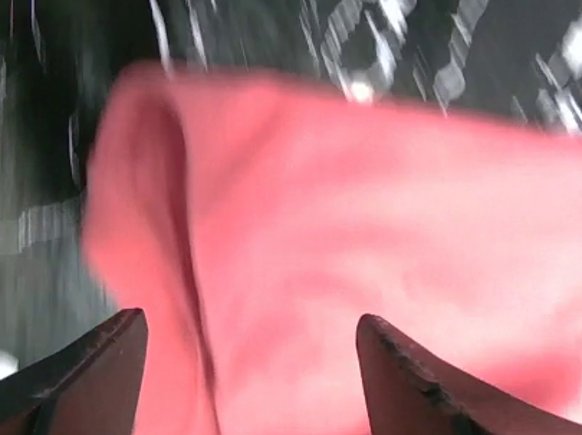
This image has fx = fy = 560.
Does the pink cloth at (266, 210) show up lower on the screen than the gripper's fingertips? No.
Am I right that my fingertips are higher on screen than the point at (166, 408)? Yes.
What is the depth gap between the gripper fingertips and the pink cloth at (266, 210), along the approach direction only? 0.05 metres in the pointing direction.
